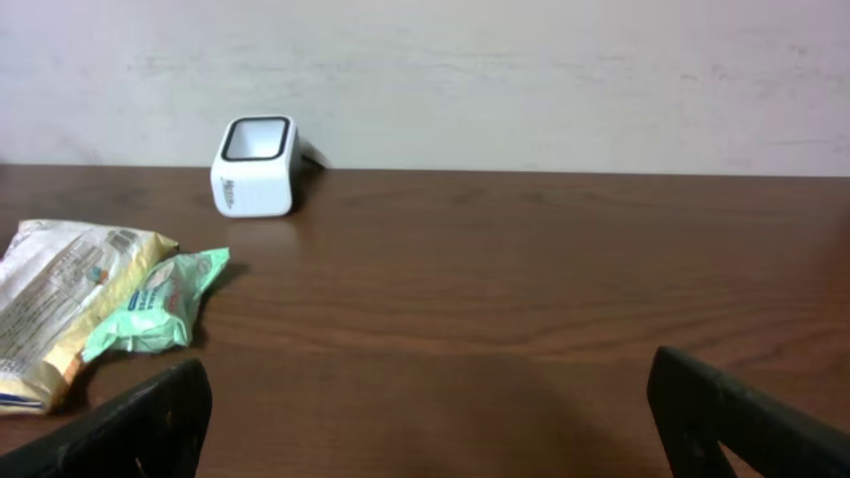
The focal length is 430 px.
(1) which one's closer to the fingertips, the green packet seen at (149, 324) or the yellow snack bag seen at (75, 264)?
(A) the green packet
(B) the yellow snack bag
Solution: A
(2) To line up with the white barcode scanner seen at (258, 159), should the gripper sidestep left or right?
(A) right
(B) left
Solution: B
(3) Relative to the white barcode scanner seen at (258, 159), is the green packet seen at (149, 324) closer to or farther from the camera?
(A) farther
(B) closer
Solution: B
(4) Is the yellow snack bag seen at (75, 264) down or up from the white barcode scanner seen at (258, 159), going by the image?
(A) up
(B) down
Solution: B
